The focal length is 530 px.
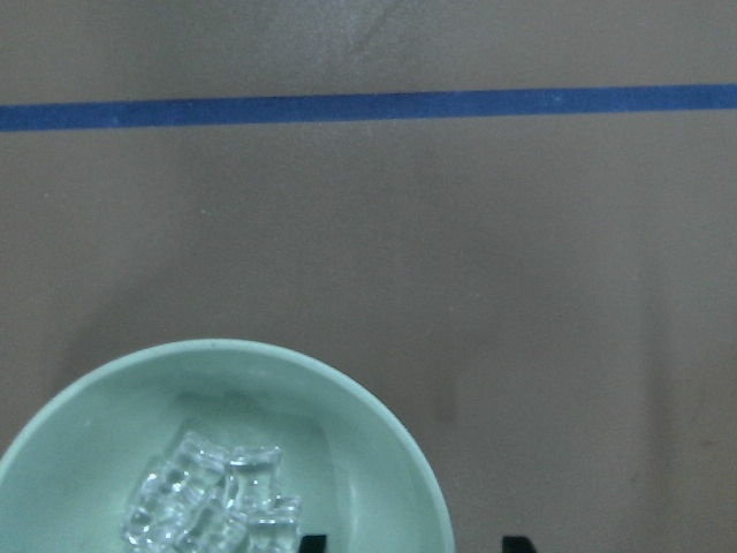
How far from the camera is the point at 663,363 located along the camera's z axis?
0.690 ft

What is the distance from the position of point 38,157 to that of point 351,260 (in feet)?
0.406

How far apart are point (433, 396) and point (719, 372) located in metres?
0.115

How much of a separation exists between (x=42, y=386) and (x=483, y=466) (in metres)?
0.170

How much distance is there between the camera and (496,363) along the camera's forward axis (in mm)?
207

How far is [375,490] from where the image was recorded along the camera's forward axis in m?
0.193

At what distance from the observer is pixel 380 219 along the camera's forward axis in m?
0.205

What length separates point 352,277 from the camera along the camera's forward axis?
0.204m

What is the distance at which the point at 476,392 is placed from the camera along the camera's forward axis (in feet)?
0.678

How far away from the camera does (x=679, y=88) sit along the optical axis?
0.691 feet

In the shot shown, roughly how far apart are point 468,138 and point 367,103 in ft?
0.135

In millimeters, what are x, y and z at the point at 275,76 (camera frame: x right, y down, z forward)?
(-36, -76, 203)

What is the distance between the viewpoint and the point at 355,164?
0.204 meters

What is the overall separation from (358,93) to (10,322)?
0.513 feet

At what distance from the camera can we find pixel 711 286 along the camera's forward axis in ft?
0.694

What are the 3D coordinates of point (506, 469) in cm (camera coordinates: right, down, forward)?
(5.3, 7.6, 20.7)

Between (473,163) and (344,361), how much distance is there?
9.1 cm

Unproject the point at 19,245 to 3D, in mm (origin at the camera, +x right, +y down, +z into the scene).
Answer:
(-131, -11, 199)
